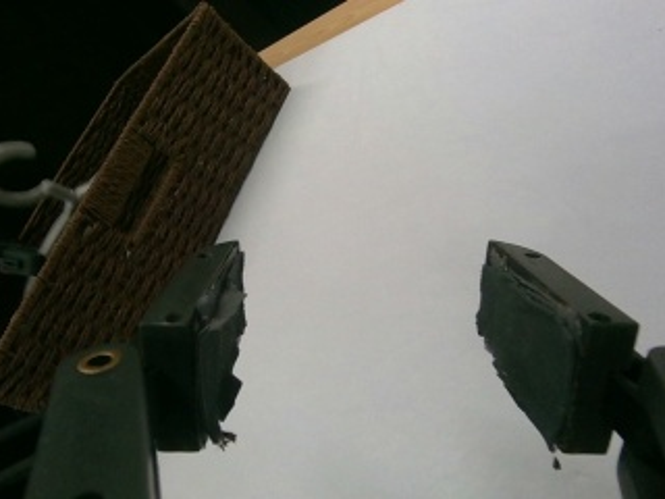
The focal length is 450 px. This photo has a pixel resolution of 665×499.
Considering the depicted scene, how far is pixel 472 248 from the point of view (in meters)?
0.229

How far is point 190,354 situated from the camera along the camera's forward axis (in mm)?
74

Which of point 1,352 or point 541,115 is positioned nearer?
point 541,115

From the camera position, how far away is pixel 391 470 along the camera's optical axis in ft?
0.662

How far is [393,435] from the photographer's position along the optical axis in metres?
0.209

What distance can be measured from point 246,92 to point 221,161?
7.7cm

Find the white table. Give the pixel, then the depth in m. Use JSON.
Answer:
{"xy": [526, 134], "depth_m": 0.238}

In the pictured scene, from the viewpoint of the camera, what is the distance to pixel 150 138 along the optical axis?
38.6 centimetres

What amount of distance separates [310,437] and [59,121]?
1222mm

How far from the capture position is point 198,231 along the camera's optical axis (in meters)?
0.418

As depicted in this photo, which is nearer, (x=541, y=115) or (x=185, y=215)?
(x=541, y=115)

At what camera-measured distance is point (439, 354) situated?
0.699ft

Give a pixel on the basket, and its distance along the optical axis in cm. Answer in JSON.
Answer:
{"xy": [165, 165], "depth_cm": 39.6}

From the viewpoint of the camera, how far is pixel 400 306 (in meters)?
0.243

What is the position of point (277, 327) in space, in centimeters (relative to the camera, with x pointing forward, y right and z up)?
(30.8, -3.8, -5.3)

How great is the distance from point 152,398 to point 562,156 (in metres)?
0.213

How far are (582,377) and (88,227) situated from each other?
0.369 meters

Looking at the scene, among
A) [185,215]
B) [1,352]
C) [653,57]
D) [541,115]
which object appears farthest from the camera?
[185,215]

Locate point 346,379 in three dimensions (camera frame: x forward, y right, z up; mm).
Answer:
(245, 7, -70)
